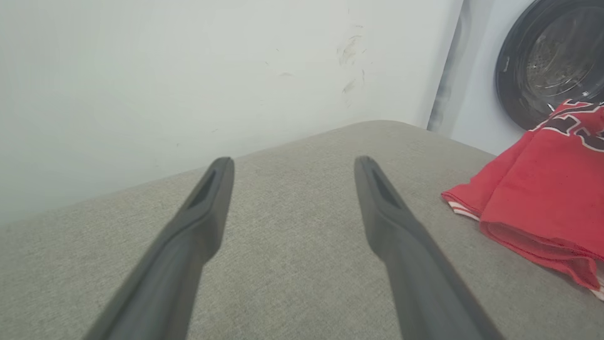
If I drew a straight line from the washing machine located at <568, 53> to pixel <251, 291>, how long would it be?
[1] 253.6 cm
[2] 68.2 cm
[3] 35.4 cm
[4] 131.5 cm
[4]
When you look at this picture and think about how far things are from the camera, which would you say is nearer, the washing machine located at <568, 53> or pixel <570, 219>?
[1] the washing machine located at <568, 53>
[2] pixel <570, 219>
[2]
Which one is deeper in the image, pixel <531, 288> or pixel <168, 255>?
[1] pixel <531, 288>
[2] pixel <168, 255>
[1]
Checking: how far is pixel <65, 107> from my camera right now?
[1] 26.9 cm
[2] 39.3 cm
[2]
